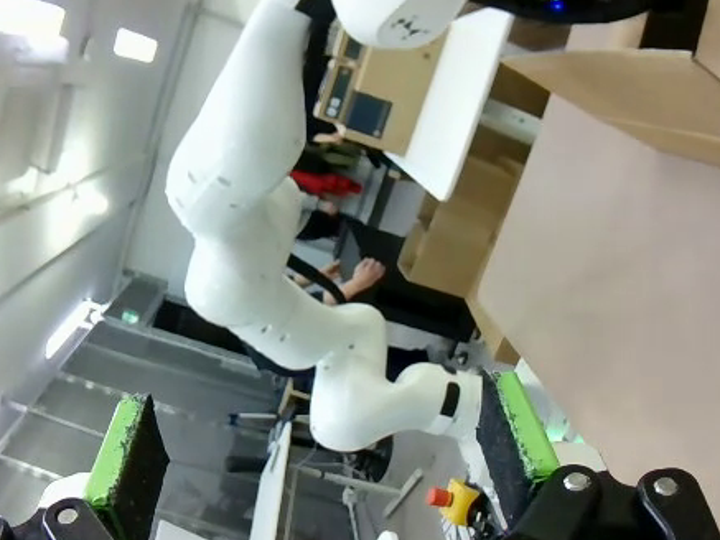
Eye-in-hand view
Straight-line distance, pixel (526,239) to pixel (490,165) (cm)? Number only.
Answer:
147.1
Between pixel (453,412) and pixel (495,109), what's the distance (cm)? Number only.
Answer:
104.9
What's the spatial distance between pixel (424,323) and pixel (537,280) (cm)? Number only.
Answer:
204.5
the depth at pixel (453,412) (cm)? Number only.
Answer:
92.8
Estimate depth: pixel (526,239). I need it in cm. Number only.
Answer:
94.9
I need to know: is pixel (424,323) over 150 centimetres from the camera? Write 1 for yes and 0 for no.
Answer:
1
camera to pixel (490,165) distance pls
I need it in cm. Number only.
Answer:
235.1
